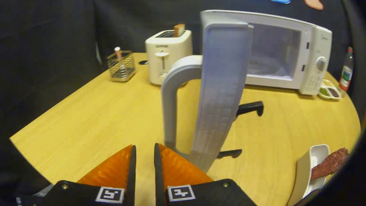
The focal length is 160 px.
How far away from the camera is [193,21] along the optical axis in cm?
71.5

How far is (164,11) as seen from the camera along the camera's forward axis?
69.4 centimetres

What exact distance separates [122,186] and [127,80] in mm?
524

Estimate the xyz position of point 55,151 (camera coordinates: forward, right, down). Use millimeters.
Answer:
(250, -269, 141)

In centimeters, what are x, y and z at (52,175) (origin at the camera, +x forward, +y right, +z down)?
(19.6, -23.6, 17.9)

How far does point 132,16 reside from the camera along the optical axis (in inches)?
28.54

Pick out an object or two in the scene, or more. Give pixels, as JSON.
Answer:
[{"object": "microwave door", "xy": [222, 93]}, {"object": "white plate", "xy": [306, 174]}]

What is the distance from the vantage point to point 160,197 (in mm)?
75

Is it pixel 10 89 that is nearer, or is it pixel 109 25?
pixel 10 89

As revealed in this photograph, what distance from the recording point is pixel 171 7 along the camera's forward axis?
67.6 cm

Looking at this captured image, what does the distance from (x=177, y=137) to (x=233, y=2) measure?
762 mm

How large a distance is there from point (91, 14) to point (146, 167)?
3.240ft

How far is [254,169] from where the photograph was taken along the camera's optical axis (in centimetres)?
24.0

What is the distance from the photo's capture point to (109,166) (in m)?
0.10

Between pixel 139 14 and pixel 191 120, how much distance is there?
742 mm

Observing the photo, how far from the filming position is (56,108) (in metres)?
0.39

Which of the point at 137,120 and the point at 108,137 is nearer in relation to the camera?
the point at 108,137
